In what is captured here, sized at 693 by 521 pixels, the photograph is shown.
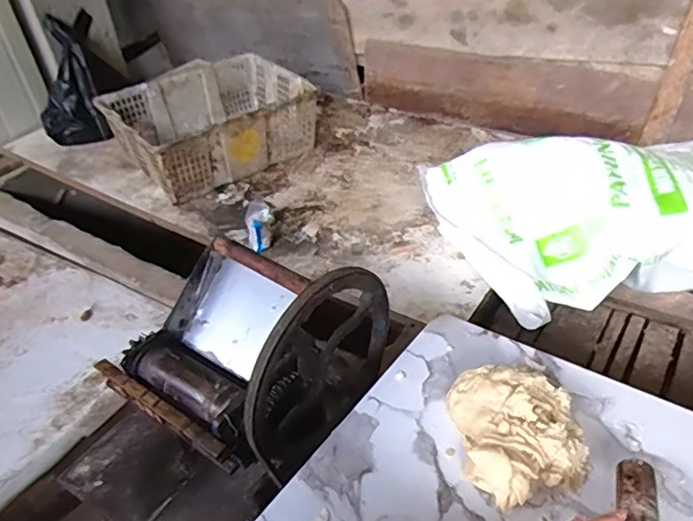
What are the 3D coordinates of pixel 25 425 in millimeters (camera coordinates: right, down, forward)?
(-537, 281, 932)

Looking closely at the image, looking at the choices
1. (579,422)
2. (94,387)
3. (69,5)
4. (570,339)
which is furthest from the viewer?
(69,5)

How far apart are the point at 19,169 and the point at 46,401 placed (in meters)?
0.889

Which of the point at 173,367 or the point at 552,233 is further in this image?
the point at 552,233

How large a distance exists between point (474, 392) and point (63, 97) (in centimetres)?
144.4

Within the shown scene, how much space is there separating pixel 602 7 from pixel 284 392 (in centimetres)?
124.5

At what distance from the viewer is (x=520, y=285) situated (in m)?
1.012

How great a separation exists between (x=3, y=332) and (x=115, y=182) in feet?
1.591

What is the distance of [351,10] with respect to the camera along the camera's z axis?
169.2 cm

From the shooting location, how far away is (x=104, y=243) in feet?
4.320

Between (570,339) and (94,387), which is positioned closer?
(94,387)

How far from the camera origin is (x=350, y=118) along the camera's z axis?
1.721m

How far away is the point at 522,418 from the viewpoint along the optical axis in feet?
1.794

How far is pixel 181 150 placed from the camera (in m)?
1.329

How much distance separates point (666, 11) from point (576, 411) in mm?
1138

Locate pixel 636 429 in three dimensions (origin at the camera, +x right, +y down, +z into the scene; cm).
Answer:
(31.6, 18.4, 57.8)

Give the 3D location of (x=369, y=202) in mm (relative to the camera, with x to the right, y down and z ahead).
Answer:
(59, -132, 1368)

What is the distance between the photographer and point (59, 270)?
1286 millimetres

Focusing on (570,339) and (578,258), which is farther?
(570,339)

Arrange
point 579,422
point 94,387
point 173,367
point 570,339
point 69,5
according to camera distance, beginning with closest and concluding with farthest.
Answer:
point 579,422, point 173,367, point 94,387, point 570,339, point 69,5

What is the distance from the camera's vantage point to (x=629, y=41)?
1.387 metres

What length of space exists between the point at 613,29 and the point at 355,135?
69.1 cm

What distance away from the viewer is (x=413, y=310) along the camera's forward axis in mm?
1071
